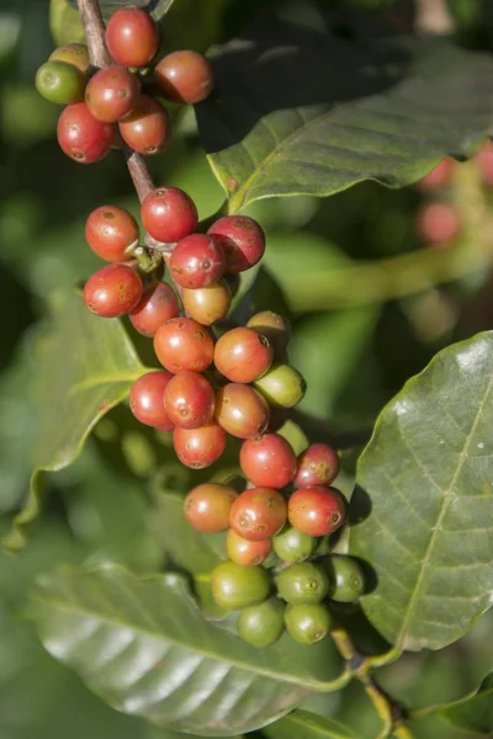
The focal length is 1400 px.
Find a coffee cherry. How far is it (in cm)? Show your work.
Location: (132, 37)
Edges: (125, 6), (139, 65)
Size in pixels = √((139 − 125)² + (65 − 6)²) = 61 px
Real size ≈ 1.4 cm
Depth = focal length × real size ÷ size in pixels = 1400 × 1.4 ÷ 61 = 32.1 cm
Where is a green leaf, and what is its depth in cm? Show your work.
Location: (167, 653)
Edges: (33, 599), (295, 705)
Size in pixels = √((295 − 33)² + (705 − 599)²) = 283 px
Real size ≈ 7.4 cm
Depth = focal length × real size ÷ size in pixels = 1400 × 7.4 ÷ 283 = 36.6 cm
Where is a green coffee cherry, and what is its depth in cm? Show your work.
Location: (239, 585)
Edges: (212, 585), (269, 585)
Size in pixels = 269 − 212 = 57 px
Real size ≈ 1.4 cm
Depth = focal length × real size ÷ size in pixels = 1400 × 1.4 ÷ 57 = 34.4 cm
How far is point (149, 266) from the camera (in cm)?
33.2
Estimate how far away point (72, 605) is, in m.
0.378
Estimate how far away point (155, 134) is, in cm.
32.8
